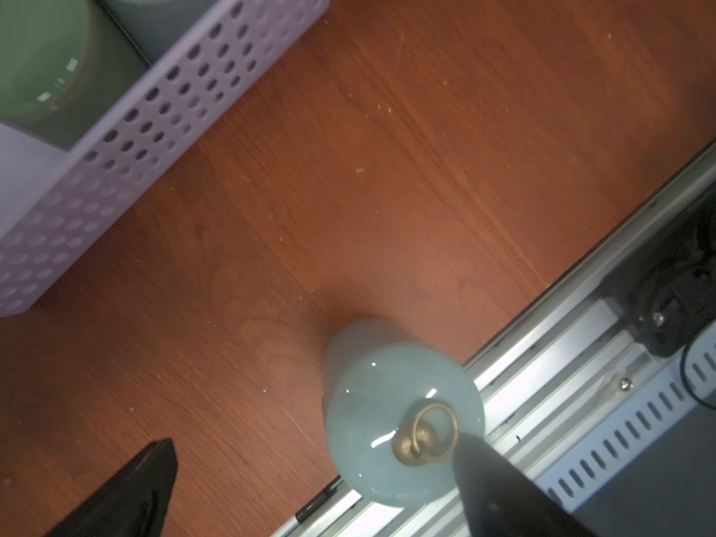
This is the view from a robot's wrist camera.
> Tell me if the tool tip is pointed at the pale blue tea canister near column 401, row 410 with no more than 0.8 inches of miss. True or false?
False.
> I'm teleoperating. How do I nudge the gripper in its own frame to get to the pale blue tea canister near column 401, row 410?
Right: 1.6 inches, then down: 1.1 inches, then forward: 1.5 inches.
